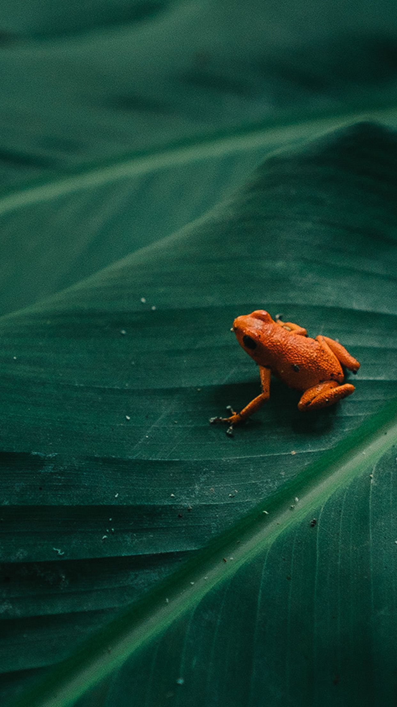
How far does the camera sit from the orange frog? 9.7 cm
